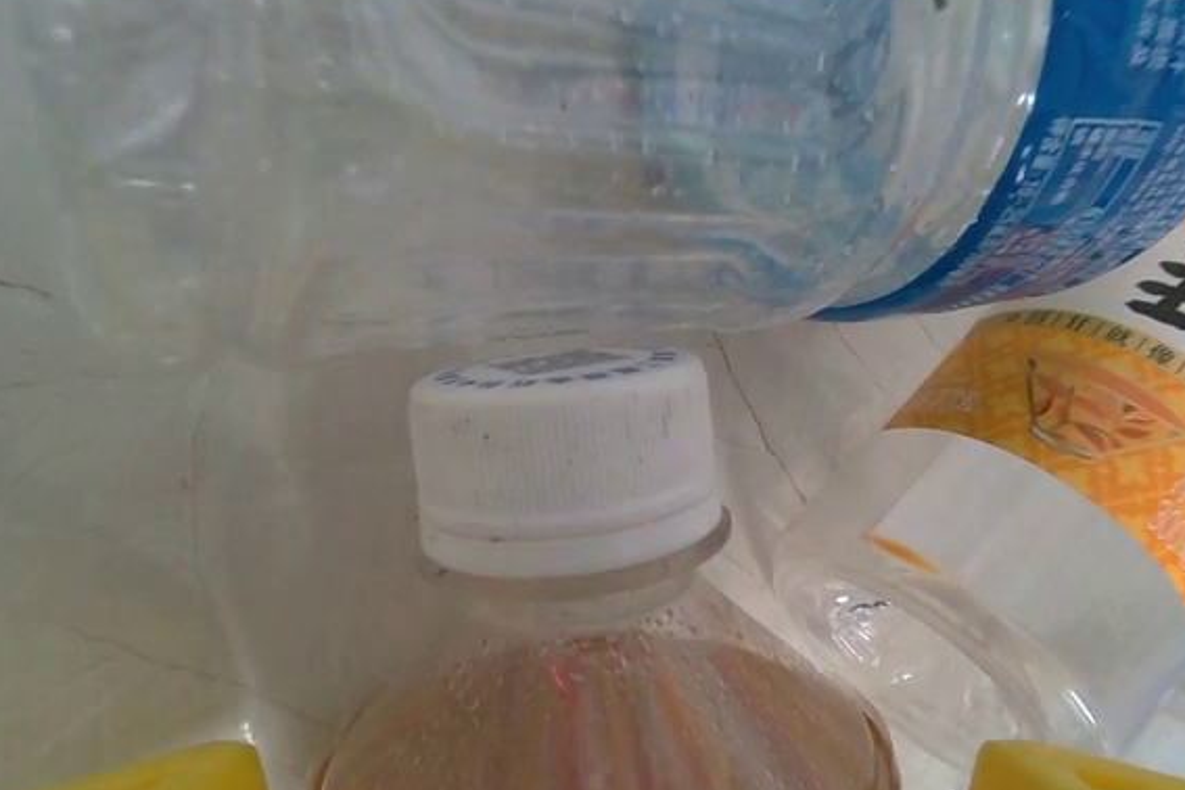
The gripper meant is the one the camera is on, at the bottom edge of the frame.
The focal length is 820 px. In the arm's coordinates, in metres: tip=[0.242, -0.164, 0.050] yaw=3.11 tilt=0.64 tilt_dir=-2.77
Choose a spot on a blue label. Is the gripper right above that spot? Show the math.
Blue label: at (1163, 74)
Where the gripper would land: (618, 785)
Error right in the picture ≈ 0.039 m
Error up in the picture ≈ 0.073 m
Picture right, in the arm's axes = (cos(yaw), sin(yaw)) = (cos(3.11), sin(3.11)) = (-1.000, 0.032)
Picture up, in the arm's axes = (-sin(yaw), cos(yaw)) = (-0.032, -1.000)
Move = error right × picture right + error up × picture up = 0.039 × (-1.000, 0.032) + 0.073 × (-0.032, -1.000) = (-0.041, -0.072) m
New position = tip + move = (0.242, -0.164) + (-0.041, -0.072) = (0.201, -0.236) m
Distance to move = √((-0.041)² + (-0.072)²) = 0.083 m
Lined up (within 0.02 m)? 0.083 ≥ 0.02, so no
